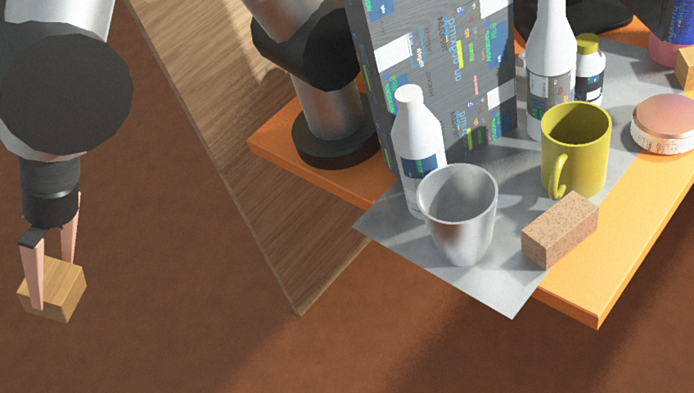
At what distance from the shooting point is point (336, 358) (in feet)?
4.76

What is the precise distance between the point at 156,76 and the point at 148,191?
0.65 metres

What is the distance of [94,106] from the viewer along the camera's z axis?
21.40 inches

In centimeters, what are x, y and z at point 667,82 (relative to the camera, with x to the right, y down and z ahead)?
(44.9, -16.0, 87.3)

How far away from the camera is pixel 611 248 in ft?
2.36

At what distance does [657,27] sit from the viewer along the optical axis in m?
0.76

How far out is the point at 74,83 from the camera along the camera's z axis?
20.58 inches

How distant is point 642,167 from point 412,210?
29.4 cm

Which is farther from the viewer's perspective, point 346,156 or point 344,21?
point 346,156

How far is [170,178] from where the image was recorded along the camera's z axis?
2.02m

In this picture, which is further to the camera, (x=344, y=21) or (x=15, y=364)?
(x=15, y=364)

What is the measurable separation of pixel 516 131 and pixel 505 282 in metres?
0.25

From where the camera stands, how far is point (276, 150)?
3.174 ft

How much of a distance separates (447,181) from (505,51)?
0.18 metres

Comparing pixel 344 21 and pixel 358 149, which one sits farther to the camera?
pixel 358 149

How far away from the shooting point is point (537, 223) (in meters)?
0.71

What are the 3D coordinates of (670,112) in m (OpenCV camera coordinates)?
(0.409, -0.106, 0.788)
